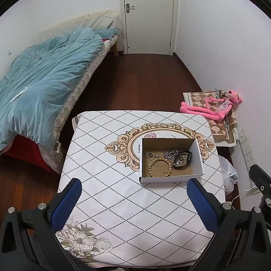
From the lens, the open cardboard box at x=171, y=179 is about 13.1 inches away.
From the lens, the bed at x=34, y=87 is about 17.0 inches away.
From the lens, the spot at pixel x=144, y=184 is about 14.5 inches away.
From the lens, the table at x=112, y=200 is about 13.4 inches away.
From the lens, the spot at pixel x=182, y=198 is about 13.3 inches away.
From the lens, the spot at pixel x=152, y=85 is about 55.9 inches away.
